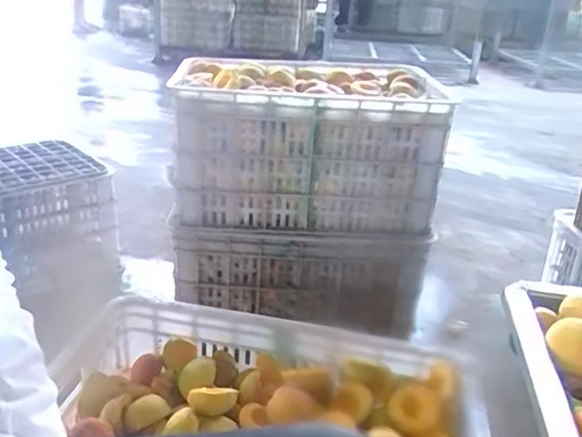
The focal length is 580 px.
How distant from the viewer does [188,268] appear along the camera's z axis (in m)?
1.152

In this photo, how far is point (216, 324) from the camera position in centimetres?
85.6

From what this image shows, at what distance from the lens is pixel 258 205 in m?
1.114

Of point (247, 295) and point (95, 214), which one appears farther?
point (95, 214)

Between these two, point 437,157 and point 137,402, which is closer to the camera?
point 137,402

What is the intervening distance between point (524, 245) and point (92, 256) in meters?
1.293

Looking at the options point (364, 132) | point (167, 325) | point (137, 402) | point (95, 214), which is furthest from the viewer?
point (95, 214)

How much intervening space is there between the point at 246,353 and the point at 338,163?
42.0 centimetres

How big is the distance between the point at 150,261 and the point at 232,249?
50.4cm

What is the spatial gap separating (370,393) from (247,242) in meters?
0.453

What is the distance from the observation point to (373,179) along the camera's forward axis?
1123mm

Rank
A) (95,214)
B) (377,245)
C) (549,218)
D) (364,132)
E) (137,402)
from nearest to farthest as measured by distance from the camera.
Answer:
1. (137,402)
2. (364,132)
3. (377,245)
4. (95,214)
5. (549,218)

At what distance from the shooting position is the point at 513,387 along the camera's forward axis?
3.954 ft

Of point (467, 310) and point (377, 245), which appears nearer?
point (377, 245)

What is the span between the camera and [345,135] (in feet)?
3.478

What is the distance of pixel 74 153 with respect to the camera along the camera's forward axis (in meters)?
1.506

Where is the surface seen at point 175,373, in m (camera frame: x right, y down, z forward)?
(-0.167, 0.224, 0.833)

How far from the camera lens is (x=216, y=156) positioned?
106.7 cm

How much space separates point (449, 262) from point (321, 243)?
722mm

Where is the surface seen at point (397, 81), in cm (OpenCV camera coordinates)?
(23.0, -29.8, 126.0)

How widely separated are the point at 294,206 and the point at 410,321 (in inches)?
13.08

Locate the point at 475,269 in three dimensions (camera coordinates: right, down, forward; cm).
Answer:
(53.6, 14.9, 169.5)

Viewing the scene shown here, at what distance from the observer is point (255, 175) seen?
3.573 feet
